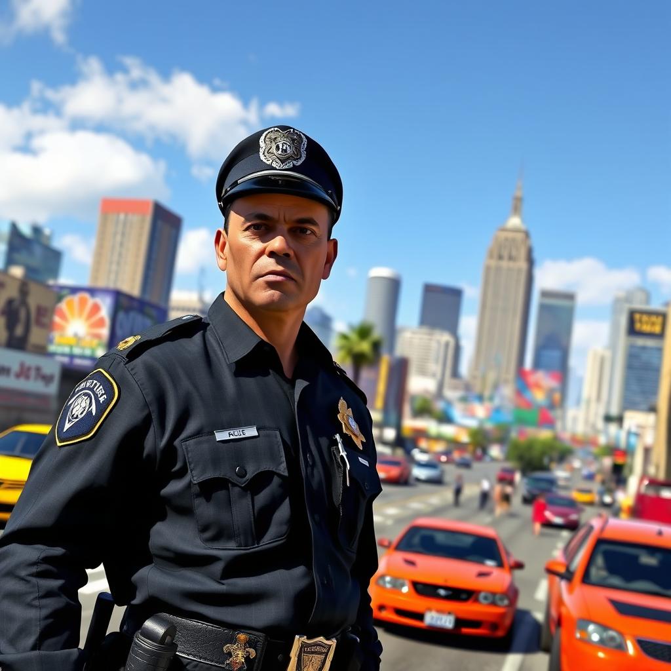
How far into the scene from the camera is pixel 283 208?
2150 mm

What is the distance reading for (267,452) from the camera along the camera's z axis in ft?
6.45

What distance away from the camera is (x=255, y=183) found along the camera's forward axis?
6.98 ft

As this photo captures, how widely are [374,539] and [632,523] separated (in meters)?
6.96

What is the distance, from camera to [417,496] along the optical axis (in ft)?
118

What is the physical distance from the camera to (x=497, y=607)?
919cm

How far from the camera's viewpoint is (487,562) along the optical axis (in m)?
10.3

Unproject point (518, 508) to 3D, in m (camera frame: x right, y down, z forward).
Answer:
(8.64, 8.15, 39.22)

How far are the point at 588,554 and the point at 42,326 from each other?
50.7m

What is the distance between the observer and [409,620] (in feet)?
29.8

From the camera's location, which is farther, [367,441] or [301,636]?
[367,441]

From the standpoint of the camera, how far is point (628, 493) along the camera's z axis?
59.2 metres

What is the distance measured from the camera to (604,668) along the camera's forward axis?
20.1 feet

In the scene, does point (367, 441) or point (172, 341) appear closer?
point (172, 341)

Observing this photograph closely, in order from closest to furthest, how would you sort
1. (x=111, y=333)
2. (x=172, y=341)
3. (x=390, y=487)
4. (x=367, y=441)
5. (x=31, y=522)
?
(x=31, y=522) < (x=172, y=341) < (x=367, y=441) < (x=390, y=487) < (x=111, y=333)

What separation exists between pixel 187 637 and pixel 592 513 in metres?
45.7

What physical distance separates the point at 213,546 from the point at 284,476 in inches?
9.5

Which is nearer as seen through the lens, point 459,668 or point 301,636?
point 301,636

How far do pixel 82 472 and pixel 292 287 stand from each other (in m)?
0.71

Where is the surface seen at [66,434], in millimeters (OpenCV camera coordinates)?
(-582, 215, 1797)

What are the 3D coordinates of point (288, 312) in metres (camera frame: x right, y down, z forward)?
(-0.12, -0.06, 2.18)

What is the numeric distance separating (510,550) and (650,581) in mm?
13827

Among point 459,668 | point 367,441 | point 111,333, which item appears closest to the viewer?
point 367,441
